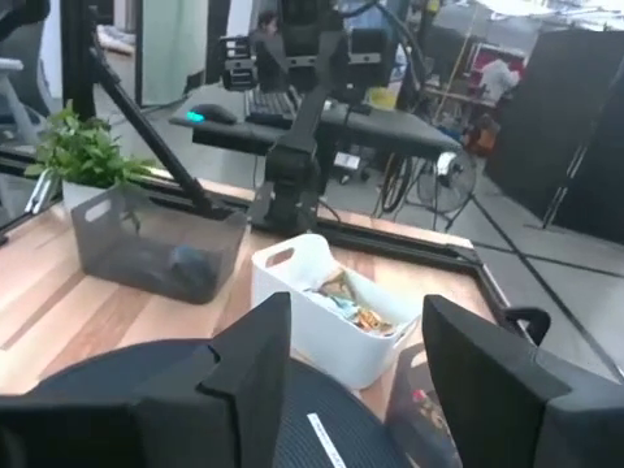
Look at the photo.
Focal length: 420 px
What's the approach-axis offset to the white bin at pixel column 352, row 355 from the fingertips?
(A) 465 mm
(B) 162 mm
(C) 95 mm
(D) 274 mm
D

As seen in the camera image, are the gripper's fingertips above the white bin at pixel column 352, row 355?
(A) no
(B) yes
B

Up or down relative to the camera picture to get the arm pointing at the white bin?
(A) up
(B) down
B

